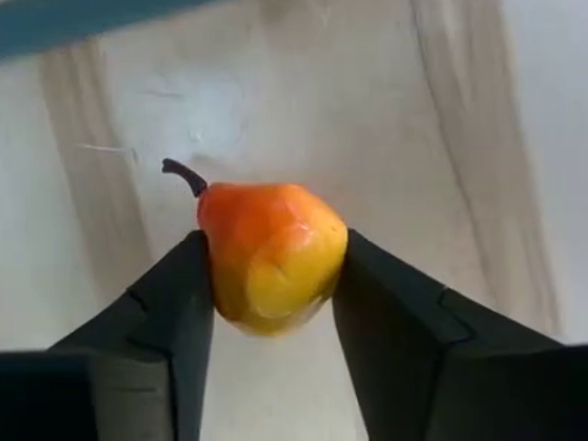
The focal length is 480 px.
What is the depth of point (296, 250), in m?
0.091
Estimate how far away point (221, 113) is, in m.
0.127
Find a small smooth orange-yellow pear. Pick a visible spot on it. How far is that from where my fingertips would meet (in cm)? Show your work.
Where the fingertips would meet: at (283, 257), depth ≈ 10.9 cm
Small smooth orange-yellow pear: at (271, 253), depth ≈ 9.1 cm
Ahead = object depth − fingertip depth = 9.1 − 10.9 = -1.8 cm
Right of the fingertips ≈ -0.4 cm
Down from the fingertips ≈ -0.4 cm
Straight-line distance = √(ahead² + right² + down²) = √((-1.8)² + (-0.4)² + (-0.4)²) = 1.9 cm
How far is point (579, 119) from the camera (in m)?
0.116
